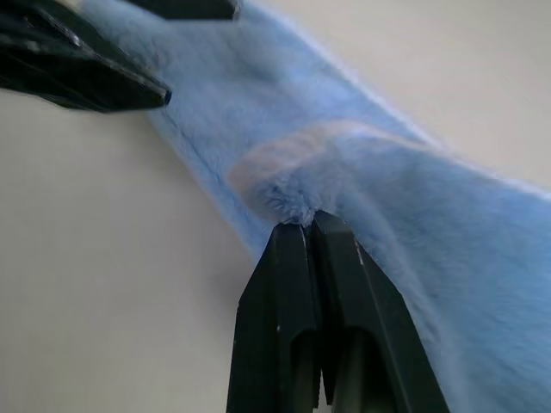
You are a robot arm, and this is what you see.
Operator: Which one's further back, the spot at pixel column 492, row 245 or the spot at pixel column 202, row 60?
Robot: The spot at pixel column 202, row 60.
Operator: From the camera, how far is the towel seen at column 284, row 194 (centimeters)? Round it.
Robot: 10 centimeters.
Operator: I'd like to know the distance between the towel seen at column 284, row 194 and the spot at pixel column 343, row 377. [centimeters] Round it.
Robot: 5 centimeters.
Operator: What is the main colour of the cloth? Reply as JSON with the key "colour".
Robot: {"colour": "blue"}
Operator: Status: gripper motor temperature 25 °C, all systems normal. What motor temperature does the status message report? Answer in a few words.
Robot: 25 °C
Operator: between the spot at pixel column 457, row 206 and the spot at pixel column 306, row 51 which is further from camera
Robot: The spot at pixel column 306, row 51.
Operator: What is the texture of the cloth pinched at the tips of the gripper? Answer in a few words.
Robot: soft and fuzzy
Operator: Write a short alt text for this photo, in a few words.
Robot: Black gripper pinching a blue cloth
